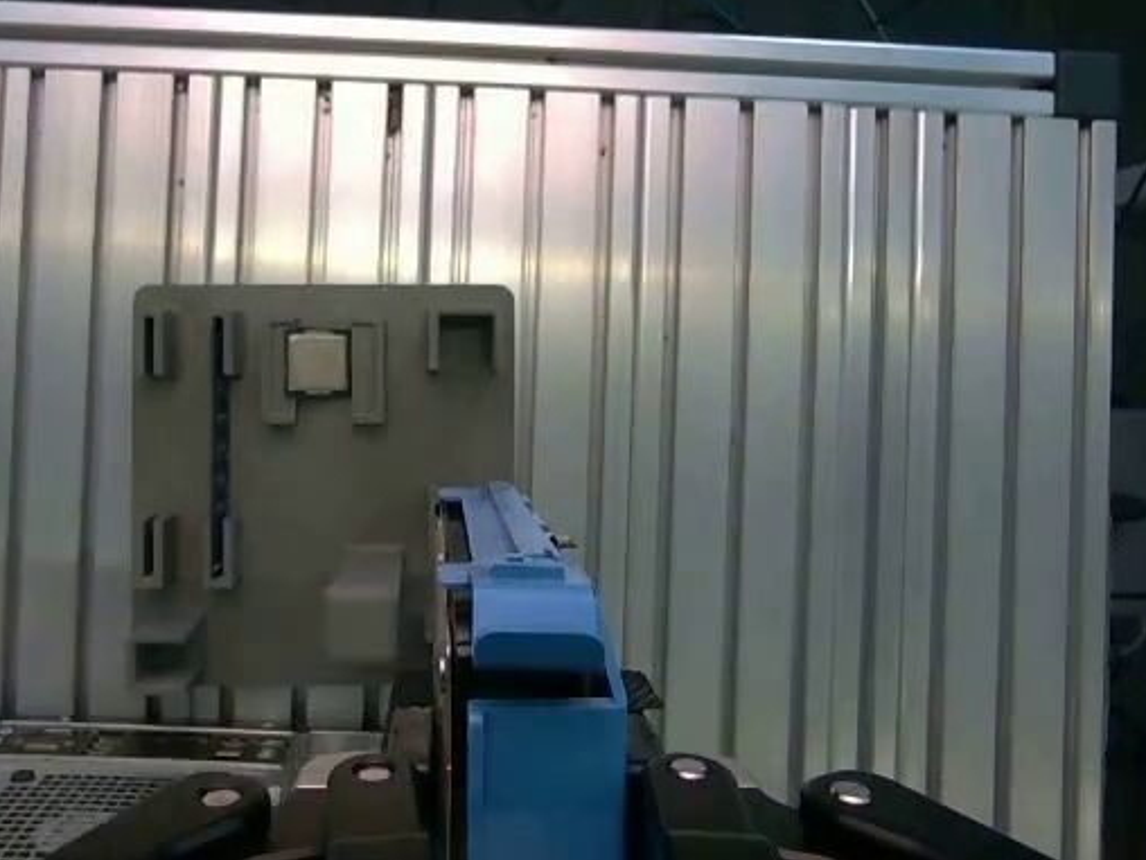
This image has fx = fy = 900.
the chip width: 32 millimetres
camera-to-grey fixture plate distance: 487 millimetres
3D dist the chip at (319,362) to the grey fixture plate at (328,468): 58 millimetres
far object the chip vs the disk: the chip
